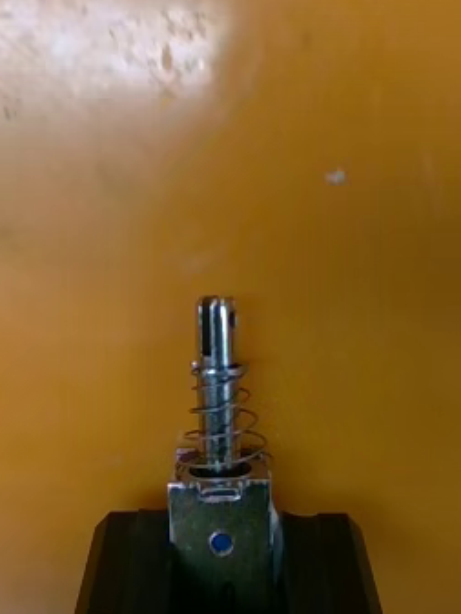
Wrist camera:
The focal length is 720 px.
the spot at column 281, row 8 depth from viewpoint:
10 cm
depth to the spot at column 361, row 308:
11 cm
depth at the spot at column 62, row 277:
11 cm
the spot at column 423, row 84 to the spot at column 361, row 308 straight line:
3 cm
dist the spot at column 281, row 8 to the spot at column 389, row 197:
3 cm
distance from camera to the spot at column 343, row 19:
10 cm
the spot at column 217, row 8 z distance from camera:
10 cm
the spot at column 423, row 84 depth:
10 cm
